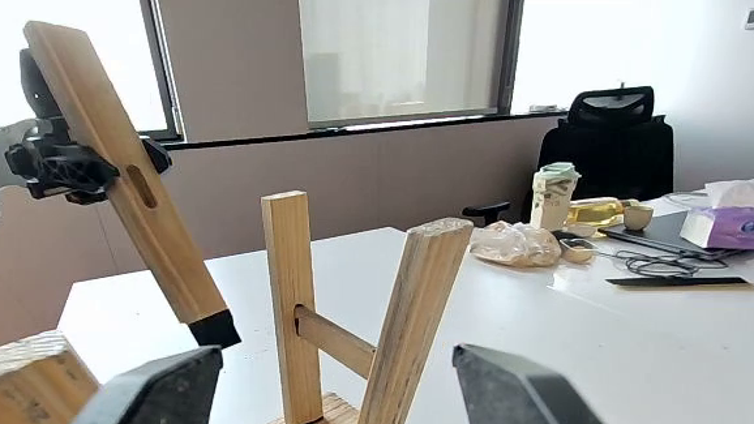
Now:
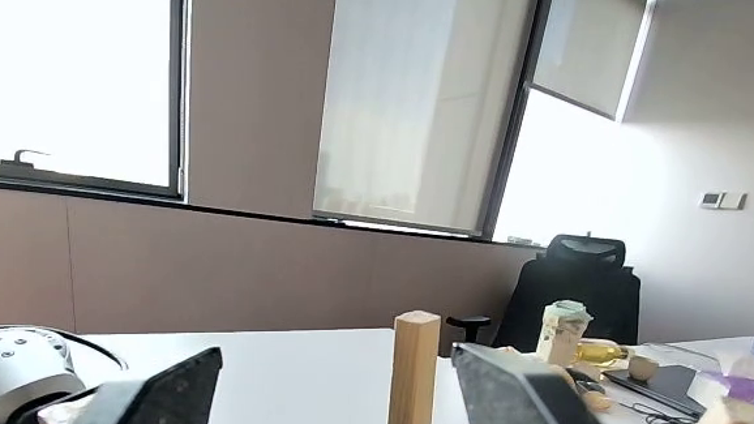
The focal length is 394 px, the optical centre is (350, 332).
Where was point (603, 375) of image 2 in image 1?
[597, 232]
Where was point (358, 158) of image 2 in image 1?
[347, 54]
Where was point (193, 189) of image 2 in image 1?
[190, 127]
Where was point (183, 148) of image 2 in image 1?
[173, 86]
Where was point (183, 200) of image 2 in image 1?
[183, 139]
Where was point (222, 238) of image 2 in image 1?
[229, 169]
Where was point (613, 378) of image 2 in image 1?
[608, 233]
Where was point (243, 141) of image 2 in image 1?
[226, 65]
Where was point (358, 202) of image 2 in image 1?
[355, 104]
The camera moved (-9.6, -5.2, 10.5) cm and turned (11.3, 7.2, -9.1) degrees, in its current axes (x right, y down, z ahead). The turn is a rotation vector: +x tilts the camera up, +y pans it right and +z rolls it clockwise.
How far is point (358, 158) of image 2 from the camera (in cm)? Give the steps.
Same point in image 1: (347, 54)
Lens distortion: small
Without the rotation = (347, 54) rotated by (-11.3, -7.2, 9.1) degrees = (334, 156)
Disparity in x = 334 - 358 = -24 px
Pixels from centre = 334 - 350 = -16 px
Depth = (focal length * move right - pixels from centre * move ahead) / disparity = (394 * (-9.6) - (-16) * 10.5) / (-24) = (-3782.4 - (-168)) / (-24) = -3614.4 / (-24) = 150.6 cm
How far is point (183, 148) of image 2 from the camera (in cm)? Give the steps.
Same point in image 1: (173, 86)
Lens distortion: small
Without the rotation = (173, 86) rotated by (-11.3, -7.2, 9.1) degrees = (167, 146)
Disparity in x = 167 - 183 = -16 px
Pixels from centre = 167 - 350 = -183 px
Depth = (focal length * move right - pixels from centre * move ahead) / disparity = (394 * (-9.6) - (-183) * 10.5) / (-16) = (-3782.4 - (-1921.5)) / (-16) = -1860.9 / (-16) = 116.3 cm
